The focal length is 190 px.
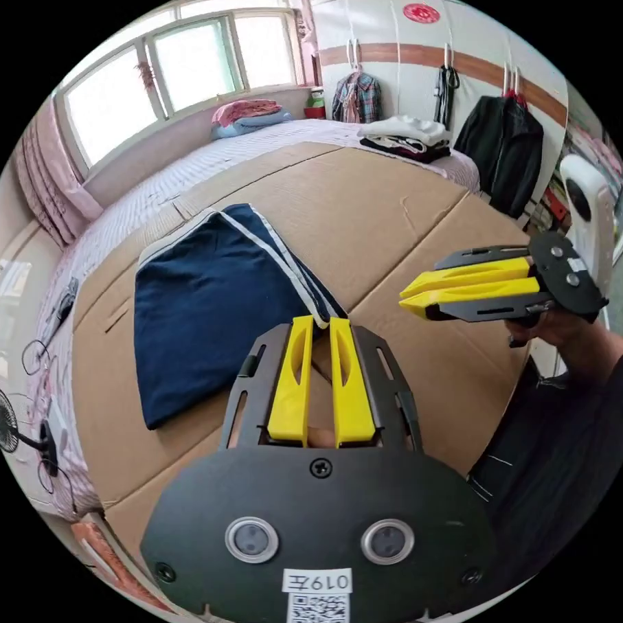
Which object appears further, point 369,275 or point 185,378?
point 369,275

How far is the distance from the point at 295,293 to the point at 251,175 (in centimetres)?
56.7

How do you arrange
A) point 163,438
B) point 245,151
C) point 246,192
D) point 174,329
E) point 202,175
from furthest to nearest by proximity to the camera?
point 245,151, point 202,175, point 246,192, point 174,329, point 163,438

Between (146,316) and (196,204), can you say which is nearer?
(146,316)

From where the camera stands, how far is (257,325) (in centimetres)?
24.8

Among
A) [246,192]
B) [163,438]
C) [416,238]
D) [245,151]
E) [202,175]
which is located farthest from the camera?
[245,151]

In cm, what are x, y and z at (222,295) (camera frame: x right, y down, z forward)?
(-13.8, -2.6, 28.1)

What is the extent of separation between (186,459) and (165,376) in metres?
0.118

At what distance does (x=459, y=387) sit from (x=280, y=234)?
36.5 centimetres

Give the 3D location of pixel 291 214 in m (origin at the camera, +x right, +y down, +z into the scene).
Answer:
(-0.042, -0.202, 0.376)

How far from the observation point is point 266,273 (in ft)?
0.954

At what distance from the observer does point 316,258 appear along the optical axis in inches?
11.66

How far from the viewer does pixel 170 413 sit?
192mm

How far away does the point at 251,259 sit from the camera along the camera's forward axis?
0.309 meters

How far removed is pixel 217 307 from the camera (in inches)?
10.65

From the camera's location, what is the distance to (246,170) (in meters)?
0.598

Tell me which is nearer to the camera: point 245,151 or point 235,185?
point 235,185

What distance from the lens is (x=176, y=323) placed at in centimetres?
26.4

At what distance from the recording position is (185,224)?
0.428 metres

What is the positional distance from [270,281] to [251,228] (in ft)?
0.472

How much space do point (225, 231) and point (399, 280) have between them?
1.084 ft

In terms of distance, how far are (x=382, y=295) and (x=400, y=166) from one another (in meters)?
0.572

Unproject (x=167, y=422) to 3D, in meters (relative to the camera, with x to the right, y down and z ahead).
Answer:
(-0.194, 0.146, 0.191)
